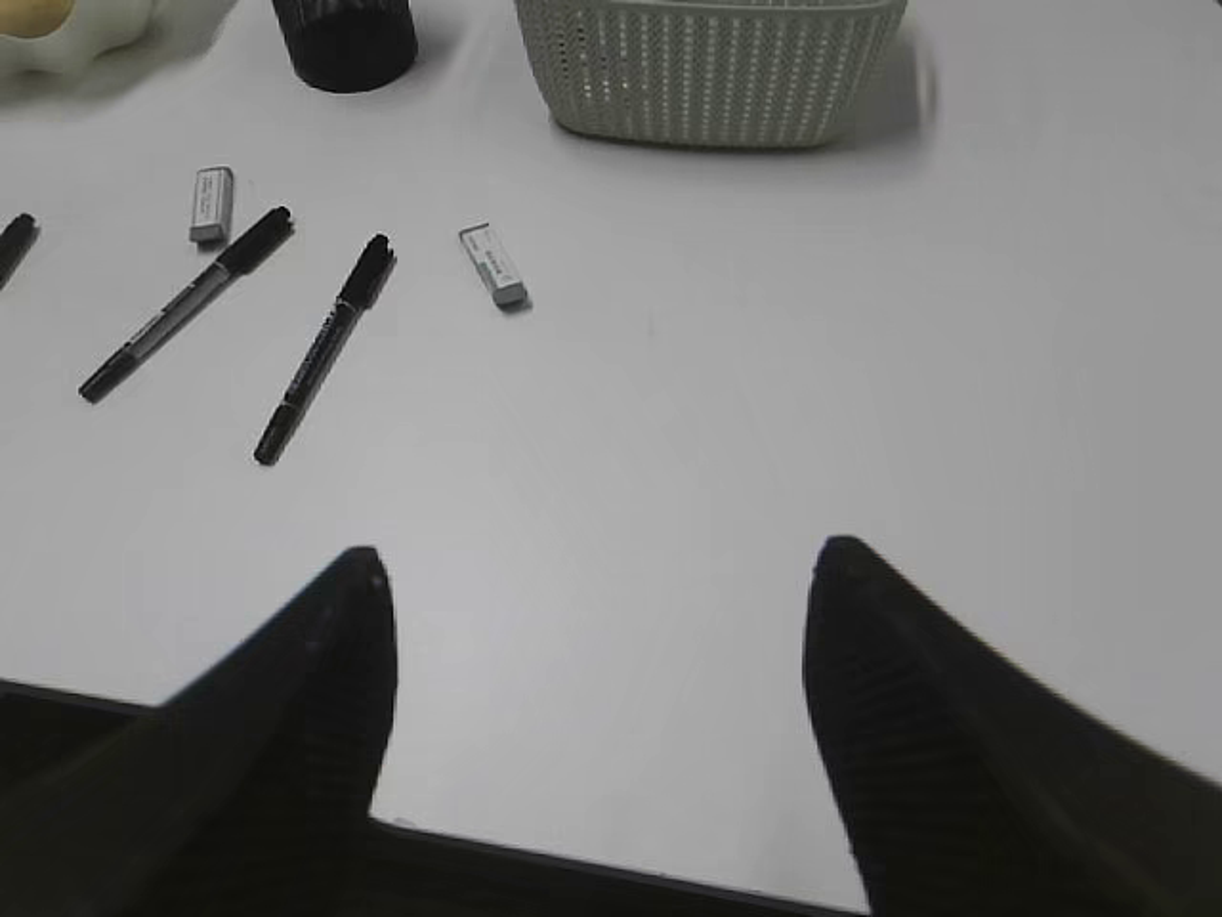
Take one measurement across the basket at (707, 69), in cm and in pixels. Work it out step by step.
Actual size ≈ 17.7 cm
Edges: (533, 74), (873, 74)
Size in pixels = 873 − 533 = 340 px
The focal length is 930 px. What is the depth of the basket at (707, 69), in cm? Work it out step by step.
Depth = focal length × actual size / size in pixels = 930 × 17.7 / 340 = 48.4 cm
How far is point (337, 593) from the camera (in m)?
0.102
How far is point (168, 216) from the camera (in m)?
0.500
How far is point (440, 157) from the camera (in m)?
0.526
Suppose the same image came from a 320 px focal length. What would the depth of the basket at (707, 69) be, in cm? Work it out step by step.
Depth = focal length × actual size / size in pixels = 320 × 17.7 / 340 = 16.7 cm
